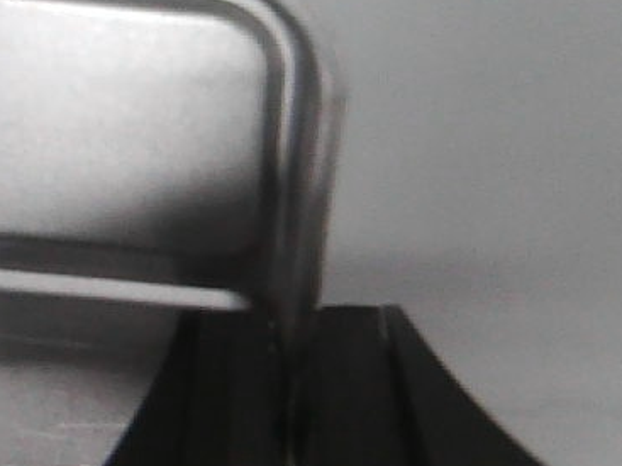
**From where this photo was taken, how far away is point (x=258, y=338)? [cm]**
Depth: 11.0 cm.

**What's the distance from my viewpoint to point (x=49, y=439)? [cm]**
Close to 14.5 cm.

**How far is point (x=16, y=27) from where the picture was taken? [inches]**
Depth: 4.6 in.

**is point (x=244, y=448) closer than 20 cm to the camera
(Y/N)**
Y.

